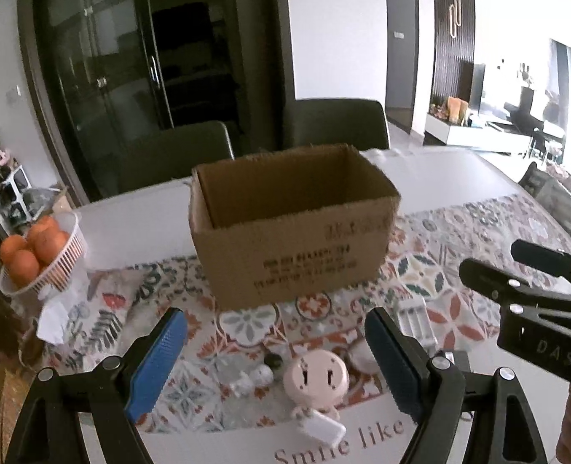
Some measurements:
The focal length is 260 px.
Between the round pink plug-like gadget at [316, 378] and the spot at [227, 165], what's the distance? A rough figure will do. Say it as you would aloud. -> two hundred eighty-eight millimetres
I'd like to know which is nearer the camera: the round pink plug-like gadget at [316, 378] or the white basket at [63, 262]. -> the round pink plug-like gadget
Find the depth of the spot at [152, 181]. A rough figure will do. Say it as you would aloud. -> six hundred fifty-six millimetres
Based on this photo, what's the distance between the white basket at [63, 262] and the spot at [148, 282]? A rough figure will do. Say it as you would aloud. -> one hundred eighty-seven millimetres
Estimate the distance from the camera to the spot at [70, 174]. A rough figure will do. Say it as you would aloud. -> one thousand two hundred twenty-seven millimetres
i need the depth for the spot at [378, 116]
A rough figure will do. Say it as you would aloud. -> eight hundred five millimetres
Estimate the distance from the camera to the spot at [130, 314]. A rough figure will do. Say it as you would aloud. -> three hundred thirty-four millimetres
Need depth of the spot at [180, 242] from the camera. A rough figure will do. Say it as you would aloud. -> four hundred fifty millimetres
